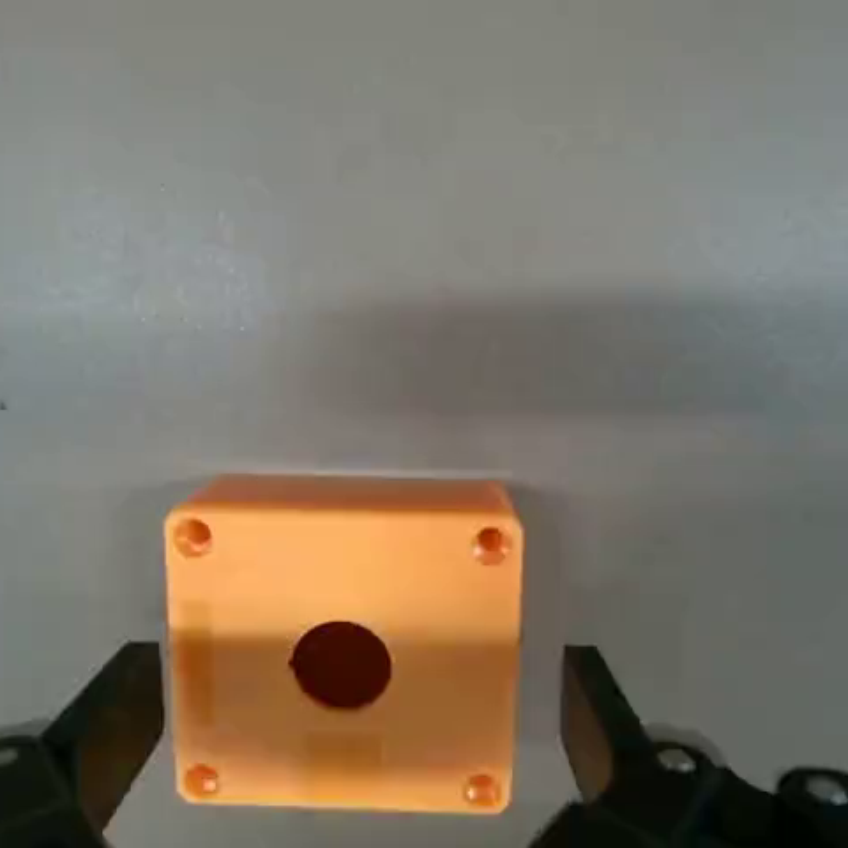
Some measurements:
Prompt: What width must the gripper clear to close on the small bright-orange plastic box? Roughly is fine.
Response: 77 millimeters

Prompt: i need the depth for the small bright-orange plastic box
Roughly is fine.
Response: 152 millimeters

